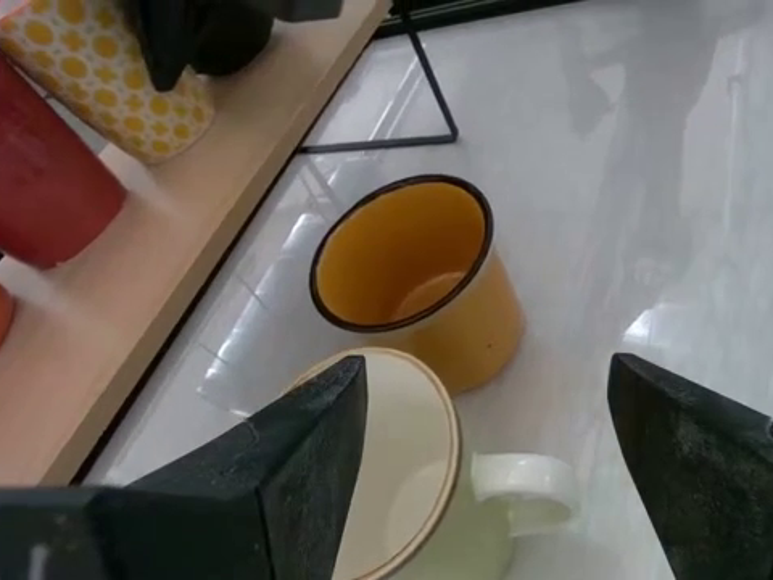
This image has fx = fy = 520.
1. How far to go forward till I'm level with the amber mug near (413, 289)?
259 millimetres.
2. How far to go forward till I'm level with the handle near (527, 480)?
58 millimetres.
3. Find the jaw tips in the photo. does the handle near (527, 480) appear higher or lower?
Lower.
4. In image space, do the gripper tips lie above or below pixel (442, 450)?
Above.
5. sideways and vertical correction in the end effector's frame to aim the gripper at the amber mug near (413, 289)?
33 millimetres left; 69 millimetres down.
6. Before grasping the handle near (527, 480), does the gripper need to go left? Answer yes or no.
No.
